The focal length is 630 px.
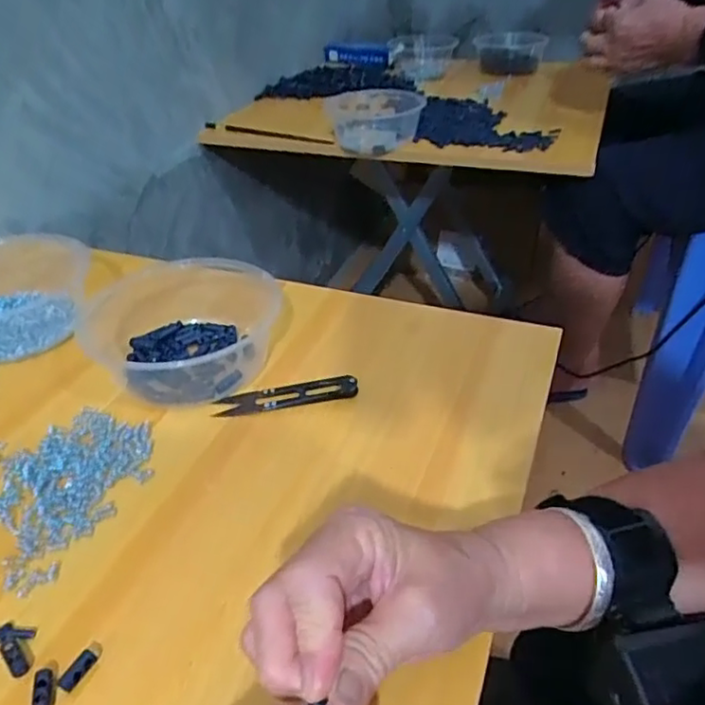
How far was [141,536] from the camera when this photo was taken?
352 mm

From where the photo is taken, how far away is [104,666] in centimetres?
29.4

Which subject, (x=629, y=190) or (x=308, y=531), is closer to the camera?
(x=308, y=531)

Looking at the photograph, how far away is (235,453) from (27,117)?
1.459ft

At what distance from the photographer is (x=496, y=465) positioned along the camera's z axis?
39.0 centimetres

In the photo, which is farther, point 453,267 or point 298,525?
point 453,267

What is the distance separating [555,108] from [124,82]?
1.729 feet

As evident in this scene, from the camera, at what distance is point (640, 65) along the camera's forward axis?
0.72 meters

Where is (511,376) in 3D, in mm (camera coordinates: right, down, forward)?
(116, 18, 457)

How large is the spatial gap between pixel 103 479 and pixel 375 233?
3.207 ft

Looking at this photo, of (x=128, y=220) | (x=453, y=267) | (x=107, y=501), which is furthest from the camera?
(x=453, y=267)

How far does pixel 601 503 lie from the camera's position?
12.34 inches

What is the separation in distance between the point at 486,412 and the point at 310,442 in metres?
0.12

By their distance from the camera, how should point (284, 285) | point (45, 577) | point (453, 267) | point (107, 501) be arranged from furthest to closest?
point (453, 267), point (284, 285), point (107, 501), point (45, 577)

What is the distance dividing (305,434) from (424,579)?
0.18 meters

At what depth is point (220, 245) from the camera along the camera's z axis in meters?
0.93

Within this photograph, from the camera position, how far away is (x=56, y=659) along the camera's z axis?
29.7 centimetres

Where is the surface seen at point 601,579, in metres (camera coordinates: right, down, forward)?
(0.112, 0.102, 0.283)

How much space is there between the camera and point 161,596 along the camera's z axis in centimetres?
32.2

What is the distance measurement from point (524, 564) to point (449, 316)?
0.27m

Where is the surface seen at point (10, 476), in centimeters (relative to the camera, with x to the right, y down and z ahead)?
(-21.1, 7.6, 38.6)

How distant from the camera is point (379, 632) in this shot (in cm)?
23.0

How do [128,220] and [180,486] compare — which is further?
[128,220]
